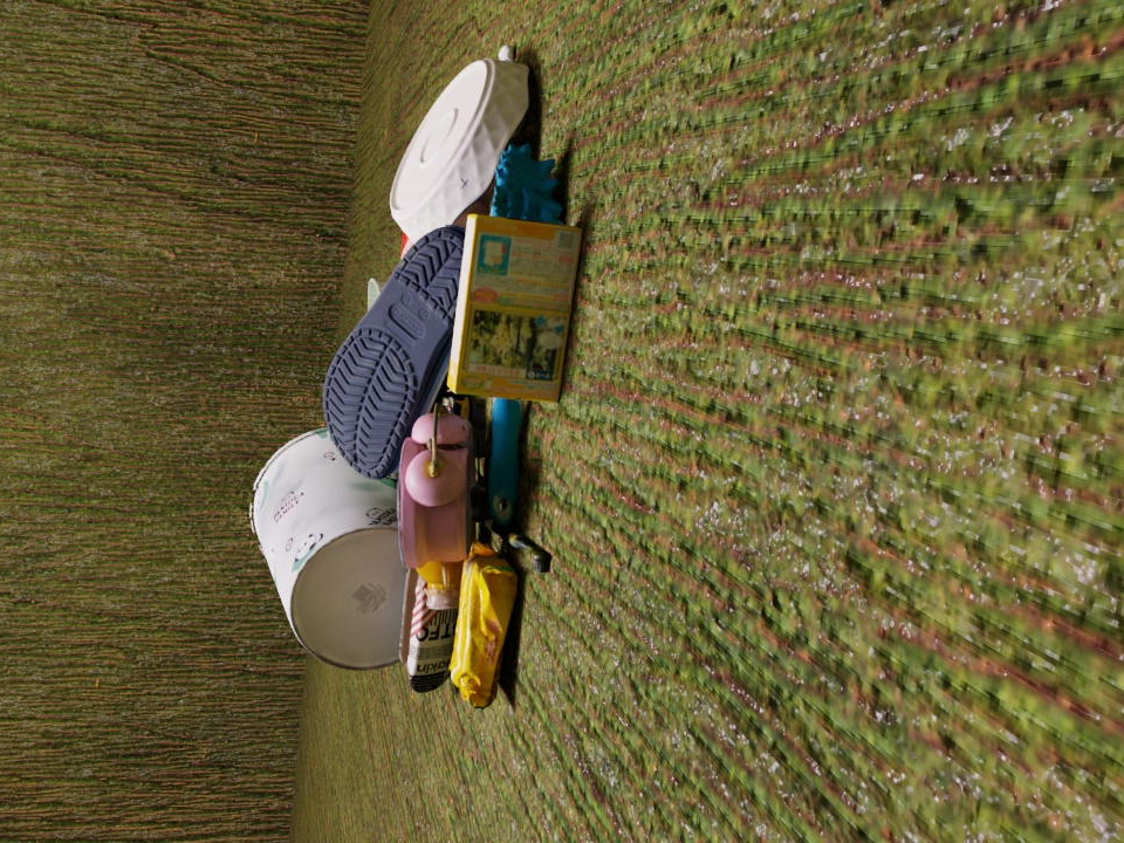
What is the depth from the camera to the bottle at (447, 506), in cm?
106.6
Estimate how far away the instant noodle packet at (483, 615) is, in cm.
95.8
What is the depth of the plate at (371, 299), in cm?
125.1
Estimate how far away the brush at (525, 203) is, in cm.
91.8
